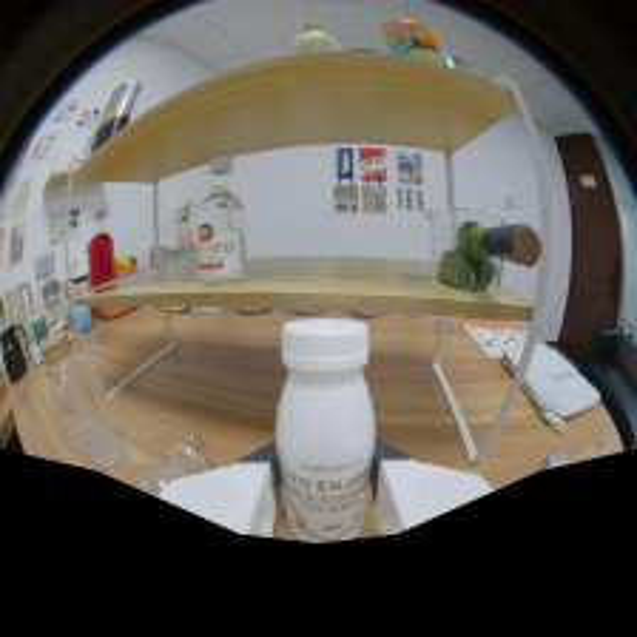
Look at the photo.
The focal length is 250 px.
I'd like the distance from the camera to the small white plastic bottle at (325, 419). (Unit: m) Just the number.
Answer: 0.088
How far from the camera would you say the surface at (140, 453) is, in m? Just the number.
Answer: 0.128
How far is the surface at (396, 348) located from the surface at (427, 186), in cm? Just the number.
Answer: 177.4
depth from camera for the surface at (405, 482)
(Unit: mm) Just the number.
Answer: 72
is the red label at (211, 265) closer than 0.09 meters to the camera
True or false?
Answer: false
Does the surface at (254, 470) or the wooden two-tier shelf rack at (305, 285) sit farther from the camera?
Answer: wooden two-tier shelf rack at (305, 285)
